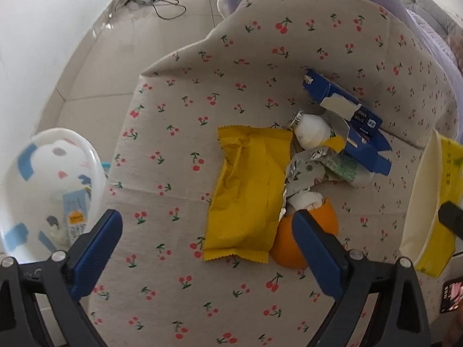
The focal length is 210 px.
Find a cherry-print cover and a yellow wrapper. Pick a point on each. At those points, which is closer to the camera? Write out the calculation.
Cherry-print cover: pixel (181, 131), depth ≈ 20.9 cm
Yellow wrapper: pixel (249, 195), depth ≈ 16.6 cm
Compare the depths: 16.6 < 20.9
Closer: yellow wrapper
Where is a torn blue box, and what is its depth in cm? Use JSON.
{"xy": [347, 111], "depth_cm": 16.6}
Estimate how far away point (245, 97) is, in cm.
23.6
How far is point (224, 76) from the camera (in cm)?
24.5
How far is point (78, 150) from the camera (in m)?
0.235
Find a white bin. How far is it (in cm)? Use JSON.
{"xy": [46, 192], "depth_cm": 26.3}
